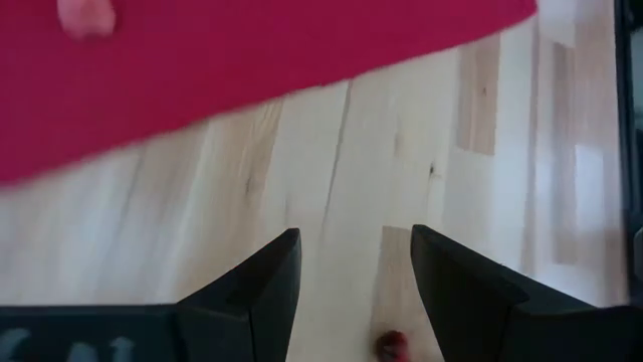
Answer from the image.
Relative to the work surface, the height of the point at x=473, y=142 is 0.0 centimeters.
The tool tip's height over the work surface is 11.4 centimeters.
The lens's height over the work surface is 21.9 centimeters.
